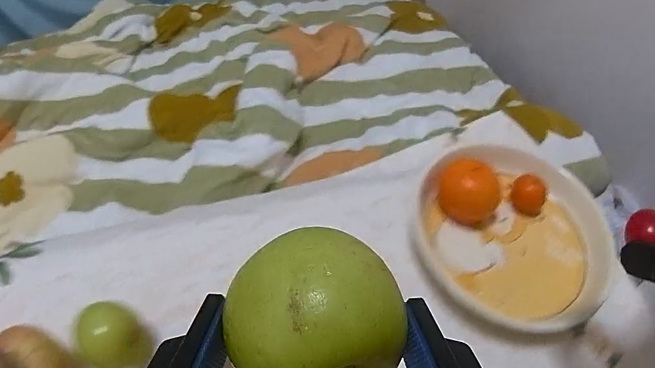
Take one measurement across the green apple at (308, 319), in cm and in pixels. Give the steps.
Real size ≈ 4.7 cm
Edges: (226, 347), (398, 289)
Apparent size = √((398 − 226)² + (347 − 289)²) = 182 px
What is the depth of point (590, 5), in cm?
65.7
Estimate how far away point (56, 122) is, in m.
0.70
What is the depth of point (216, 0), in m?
1.08
